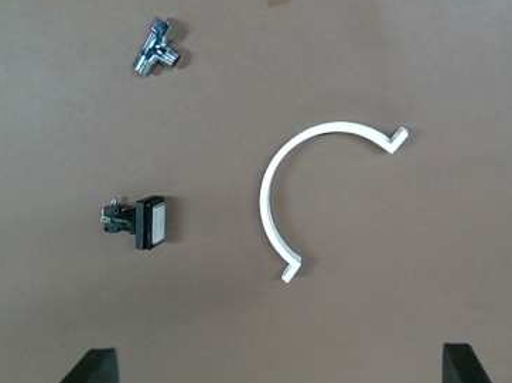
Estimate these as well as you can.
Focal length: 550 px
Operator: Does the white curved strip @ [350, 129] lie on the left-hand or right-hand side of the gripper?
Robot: right
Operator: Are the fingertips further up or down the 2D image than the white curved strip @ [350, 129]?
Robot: down
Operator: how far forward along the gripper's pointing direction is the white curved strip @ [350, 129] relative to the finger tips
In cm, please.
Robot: 39.5cm
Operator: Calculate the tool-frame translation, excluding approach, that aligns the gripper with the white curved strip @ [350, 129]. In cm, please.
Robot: right: 4.1cm, up: 4.9cm
